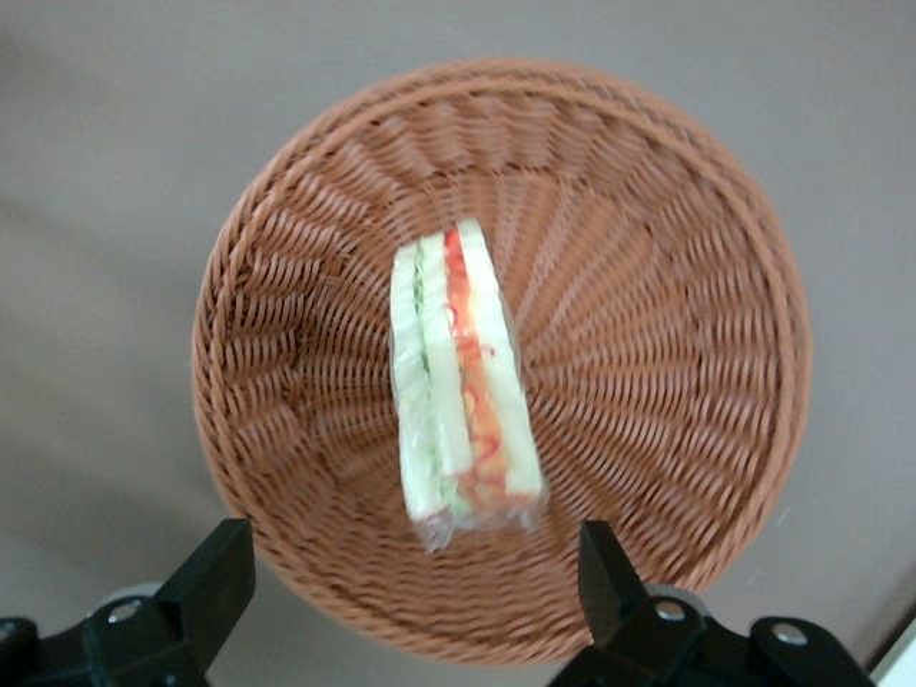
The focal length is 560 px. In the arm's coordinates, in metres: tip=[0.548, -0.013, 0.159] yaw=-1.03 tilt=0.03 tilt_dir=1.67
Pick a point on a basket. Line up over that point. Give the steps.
Basket: at (673, 358)
Where the gripper would land: (427, 491)
Error right in the image ≈ 0.124 m
Error up in the image ≈ 0.024 m
Image right, in the arm's axes = (cos(yaw), sin(yaw)) = (cos(-1.03), sin(-1.03)) = (0.515, -0.857)
Image up, in the arm's axes = (-sin(yaw), cos(yaw)) = (0.857, 0.515)
Move = error right · image right + error up · image up = 0.124 · (0.515, -0.857) + 0.024 · (0.857, 0.515) = (0.084, -0.094) m
Goal = tip + move = (0.548, -0.013) + (0.084, -0.094) = (0.632, -0.107) m
Length of the move = √(0.084² + (-0.094)²) = 0.126 m
Already lined up (within 0.02 m)? 0.126 ≥ 0.02, so no
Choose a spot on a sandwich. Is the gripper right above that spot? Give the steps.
Sandwich: at (463, 387)
Where the gripper would land: (427, 491)
Error right in the image ≈ 0.012 m
Error up in the image ≈ 0.030 m
Image right, in the arm's axes = (cos(yaw), sin(yaw)) = (cos(-1.03), sin(-1.03)) = (0.515, -0.857)
Image up, in the arm's axes = (-sin(yaw), cos(yaw)) = (0.857, 0.515)
Move = error right · image right + error up · image up = 0.012 · (0.515, -0.857) + 0.030 · (0.857, 0.515) = (0.032, 0.005) m
Goal = tip + move = (0.548, -0.013) + (0.032, 0.005) = (0.580, -0.008) m
Length of the move = √(0.032² + 0.005²) = 0.032 m
Lined up (within 0.02 m)? 0.032 ≥ 0.02, so no
